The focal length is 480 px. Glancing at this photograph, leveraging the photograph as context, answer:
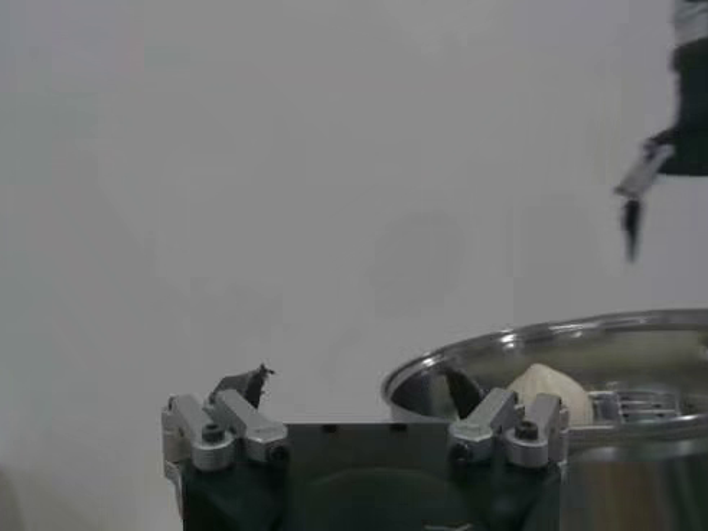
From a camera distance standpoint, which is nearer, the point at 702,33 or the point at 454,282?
the point at 702,33

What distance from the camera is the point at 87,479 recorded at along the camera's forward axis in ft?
2.045

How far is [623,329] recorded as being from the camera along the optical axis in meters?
0.444

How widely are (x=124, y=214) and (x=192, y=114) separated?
0.520 feet

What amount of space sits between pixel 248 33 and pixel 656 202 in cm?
59.6

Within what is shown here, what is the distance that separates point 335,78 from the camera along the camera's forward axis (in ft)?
2.058

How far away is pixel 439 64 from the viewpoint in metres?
0.638

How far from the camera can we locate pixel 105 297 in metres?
0.613

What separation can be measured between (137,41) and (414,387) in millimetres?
551

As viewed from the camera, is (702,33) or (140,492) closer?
(702,33)

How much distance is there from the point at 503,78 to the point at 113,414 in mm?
694

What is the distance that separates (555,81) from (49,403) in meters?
0.807

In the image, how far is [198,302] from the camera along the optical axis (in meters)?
0.625

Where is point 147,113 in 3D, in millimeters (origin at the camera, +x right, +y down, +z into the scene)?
(-270, -199, 606)

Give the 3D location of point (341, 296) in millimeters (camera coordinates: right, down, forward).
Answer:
(-18, 42, 641)

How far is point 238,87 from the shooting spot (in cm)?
61.6

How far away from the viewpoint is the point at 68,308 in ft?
1.997

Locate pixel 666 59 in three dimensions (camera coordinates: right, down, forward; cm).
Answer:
(42.3, -27.8, 65.9)

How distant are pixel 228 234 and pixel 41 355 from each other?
0.298 m

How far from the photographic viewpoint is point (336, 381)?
25.43 inches
